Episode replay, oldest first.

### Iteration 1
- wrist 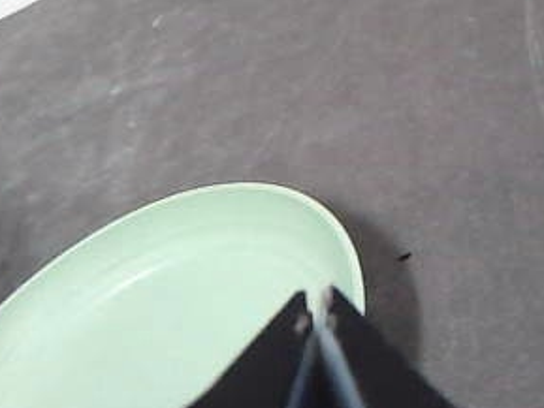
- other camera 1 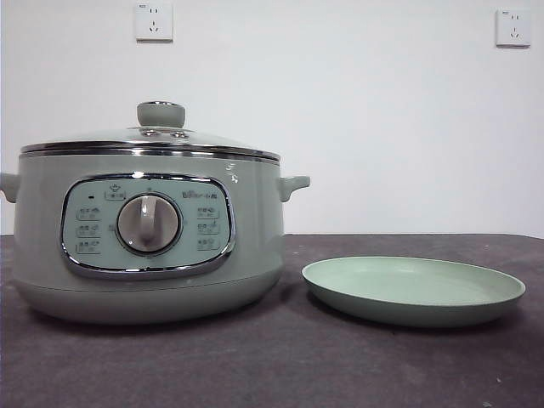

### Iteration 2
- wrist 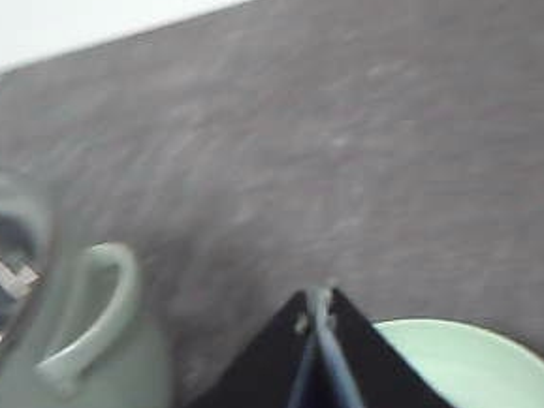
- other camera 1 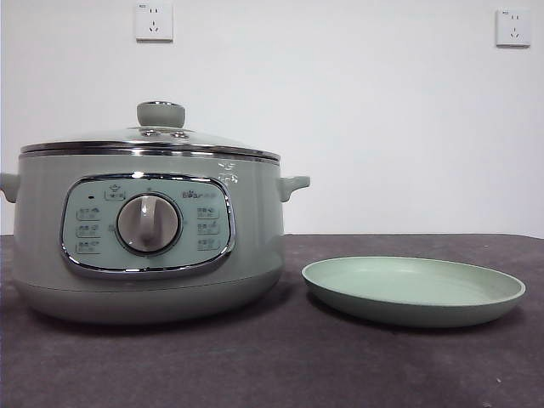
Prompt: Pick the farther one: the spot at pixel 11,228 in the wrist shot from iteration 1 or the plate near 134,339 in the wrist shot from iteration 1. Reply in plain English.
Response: the spot at pixel 11,228 in the wrist shot from iteration 1

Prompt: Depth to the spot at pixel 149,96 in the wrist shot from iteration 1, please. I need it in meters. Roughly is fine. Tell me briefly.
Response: Somewhere near 0.53 m.


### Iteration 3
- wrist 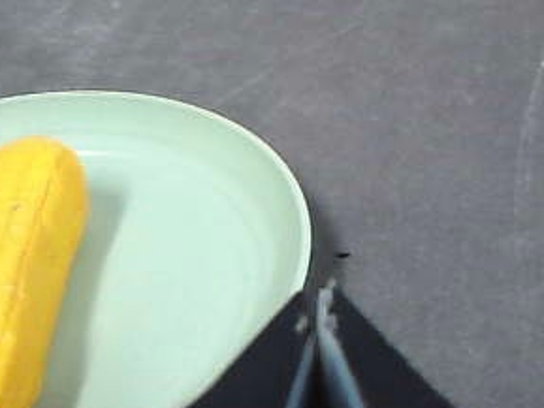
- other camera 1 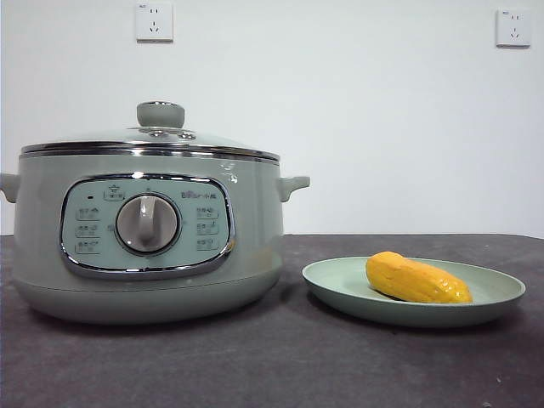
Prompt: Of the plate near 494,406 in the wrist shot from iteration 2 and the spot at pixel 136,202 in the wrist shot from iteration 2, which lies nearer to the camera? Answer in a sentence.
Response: The plate near 494,406 in the wrist shot from iteration 2 is closer to the camera.

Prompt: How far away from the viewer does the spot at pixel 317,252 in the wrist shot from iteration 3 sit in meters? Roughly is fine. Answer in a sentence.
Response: It's about 0.32 m away.

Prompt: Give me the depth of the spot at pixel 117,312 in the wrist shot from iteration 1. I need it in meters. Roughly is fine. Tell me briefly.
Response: Estimated at 0.37 m.

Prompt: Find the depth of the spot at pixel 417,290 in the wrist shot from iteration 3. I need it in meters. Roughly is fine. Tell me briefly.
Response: Around 0.30 m.

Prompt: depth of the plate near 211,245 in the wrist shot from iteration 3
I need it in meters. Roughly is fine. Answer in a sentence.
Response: It's 0.32 m away.

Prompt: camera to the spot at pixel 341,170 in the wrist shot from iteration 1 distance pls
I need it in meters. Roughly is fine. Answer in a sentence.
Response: The camera is 0.37 m from the spot at pixel 341,170 in the wrist shot from iteration 1.

